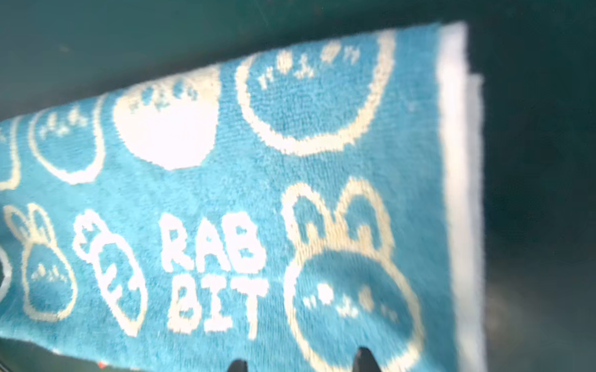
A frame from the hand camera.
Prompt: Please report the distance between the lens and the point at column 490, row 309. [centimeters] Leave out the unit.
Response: 12

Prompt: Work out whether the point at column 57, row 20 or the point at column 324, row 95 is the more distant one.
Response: point at column 57, row 20

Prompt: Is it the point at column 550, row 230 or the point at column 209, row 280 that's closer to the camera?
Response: point at column 550, row 230

